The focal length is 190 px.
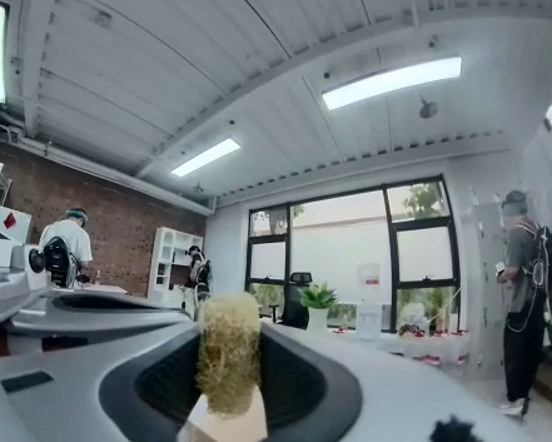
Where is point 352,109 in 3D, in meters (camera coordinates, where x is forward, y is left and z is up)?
(2.006, -0.913, 1.267)

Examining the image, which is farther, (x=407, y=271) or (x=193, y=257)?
(x=193, y=257)

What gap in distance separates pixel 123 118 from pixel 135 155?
2.884ft

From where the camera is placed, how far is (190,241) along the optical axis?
3.646 m

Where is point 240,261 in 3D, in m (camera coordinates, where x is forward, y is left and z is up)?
(3.678, 0.688, -0.808)

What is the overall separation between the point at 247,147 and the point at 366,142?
168.5 centimetres

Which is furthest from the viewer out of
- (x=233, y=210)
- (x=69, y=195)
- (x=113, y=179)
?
(x=233, y=210)

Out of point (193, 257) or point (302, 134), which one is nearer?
point (302, 134)

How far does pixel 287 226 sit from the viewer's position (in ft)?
11.994

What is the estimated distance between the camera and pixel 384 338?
6.996 feet

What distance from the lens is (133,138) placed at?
84.22 inches

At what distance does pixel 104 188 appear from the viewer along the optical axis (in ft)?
7.827

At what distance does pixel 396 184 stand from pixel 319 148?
1.393 m

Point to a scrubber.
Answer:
(229, 364)

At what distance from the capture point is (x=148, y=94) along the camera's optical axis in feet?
5.088

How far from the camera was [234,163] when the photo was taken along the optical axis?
118.71 inches

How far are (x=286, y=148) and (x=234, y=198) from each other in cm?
175.8

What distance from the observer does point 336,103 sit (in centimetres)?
149.5
